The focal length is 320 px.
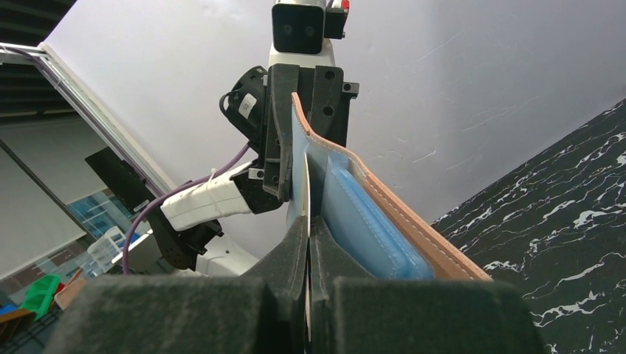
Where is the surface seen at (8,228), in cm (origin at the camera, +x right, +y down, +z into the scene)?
(-239.4, 38.3, 248.7)

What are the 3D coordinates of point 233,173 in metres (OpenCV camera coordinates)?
(-0.102, -0.008, 0.409)

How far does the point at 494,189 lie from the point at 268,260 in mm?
738

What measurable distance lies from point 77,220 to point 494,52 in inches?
135.49

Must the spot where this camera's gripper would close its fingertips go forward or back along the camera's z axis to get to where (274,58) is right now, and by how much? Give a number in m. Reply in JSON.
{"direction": "forward", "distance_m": 0.125}

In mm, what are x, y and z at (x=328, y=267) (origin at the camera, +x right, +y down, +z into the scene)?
(4, 23, 85)

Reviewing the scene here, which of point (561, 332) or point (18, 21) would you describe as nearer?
point (561, 332)

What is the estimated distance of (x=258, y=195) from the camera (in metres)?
0.389

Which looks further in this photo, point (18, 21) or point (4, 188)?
point (4, 188)

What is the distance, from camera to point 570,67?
0.652 metres

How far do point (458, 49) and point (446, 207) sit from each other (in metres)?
0.358

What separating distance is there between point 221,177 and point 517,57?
0.644 metres

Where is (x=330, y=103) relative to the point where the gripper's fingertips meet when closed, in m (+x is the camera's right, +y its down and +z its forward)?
(0.015, -0.077, 0.092)

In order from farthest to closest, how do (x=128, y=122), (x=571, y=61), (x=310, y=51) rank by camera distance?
(x=128, y=122) > (x=571, y=61) > (x=310, y=51)

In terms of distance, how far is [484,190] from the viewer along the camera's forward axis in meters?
0.726

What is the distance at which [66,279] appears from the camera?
253.7 centimetres

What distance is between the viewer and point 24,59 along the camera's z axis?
2.402ft

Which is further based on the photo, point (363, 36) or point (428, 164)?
point (428, 164)

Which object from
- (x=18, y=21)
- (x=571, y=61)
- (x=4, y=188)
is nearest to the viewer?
(x=571, y=61)

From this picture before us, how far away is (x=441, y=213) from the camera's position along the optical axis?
77.7 cm

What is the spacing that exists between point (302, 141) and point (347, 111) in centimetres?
11.7

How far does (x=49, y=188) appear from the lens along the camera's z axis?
2.896 metres

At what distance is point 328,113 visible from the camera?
244 millimetres

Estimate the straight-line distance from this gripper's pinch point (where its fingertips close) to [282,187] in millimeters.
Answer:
45

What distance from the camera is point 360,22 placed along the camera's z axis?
2.232 feet

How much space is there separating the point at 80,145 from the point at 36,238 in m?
1.221

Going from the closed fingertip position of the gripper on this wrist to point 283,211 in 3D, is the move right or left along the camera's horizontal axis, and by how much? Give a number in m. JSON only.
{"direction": "left", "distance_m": 0.076}
